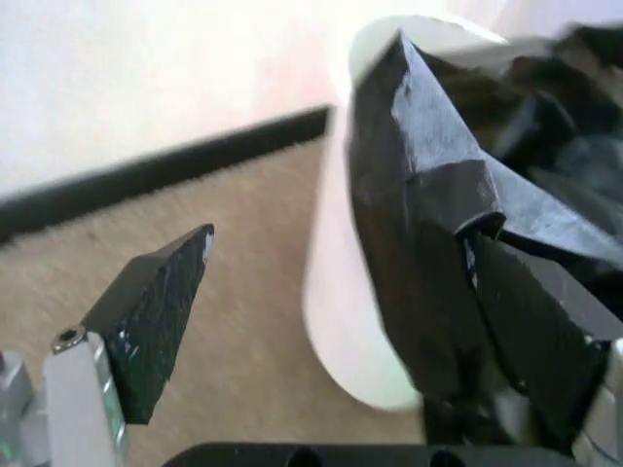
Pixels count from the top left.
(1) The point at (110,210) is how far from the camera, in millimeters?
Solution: 451 mm
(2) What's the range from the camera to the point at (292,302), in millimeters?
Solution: 452 mm
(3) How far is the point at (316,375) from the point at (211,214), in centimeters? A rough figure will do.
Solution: 25 cm
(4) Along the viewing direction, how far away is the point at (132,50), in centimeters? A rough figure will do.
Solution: 36 cm
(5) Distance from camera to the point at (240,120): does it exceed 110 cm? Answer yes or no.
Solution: No
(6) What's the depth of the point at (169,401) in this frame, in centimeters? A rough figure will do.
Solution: 36 cm
